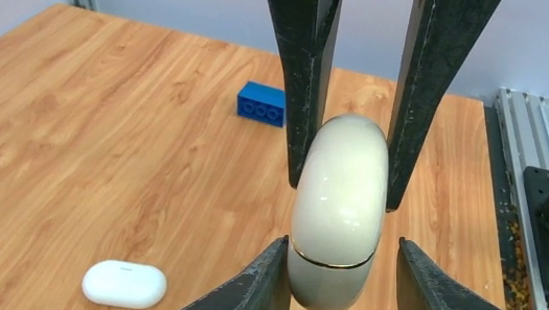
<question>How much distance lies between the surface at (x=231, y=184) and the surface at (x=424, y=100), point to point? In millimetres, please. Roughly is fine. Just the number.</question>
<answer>415</answer>
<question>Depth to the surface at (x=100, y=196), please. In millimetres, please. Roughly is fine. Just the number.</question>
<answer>496</answer>
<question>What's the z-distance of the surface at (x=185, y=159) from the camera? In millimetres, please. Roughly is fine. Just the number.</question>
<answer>547</answer>
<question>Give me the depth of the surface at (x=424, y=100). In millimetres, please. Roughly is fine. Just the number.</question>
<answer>117</answer>
